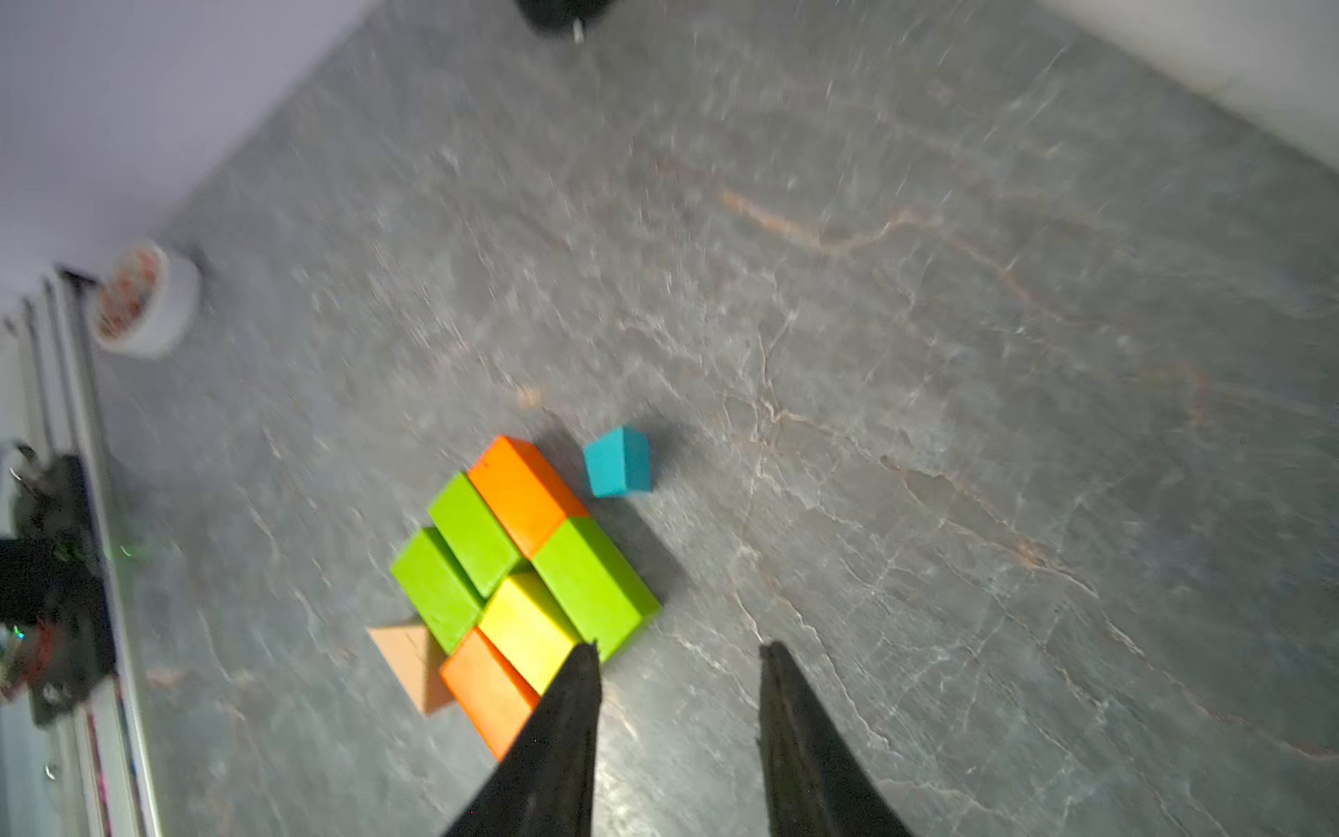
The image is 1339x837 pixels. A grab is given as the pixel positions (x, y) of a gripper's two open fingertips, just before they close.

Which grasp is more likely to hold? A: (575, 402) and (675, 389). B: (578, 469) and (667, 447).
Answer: B

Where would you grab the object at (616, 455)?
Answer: [[582, 470], [665, 462]]

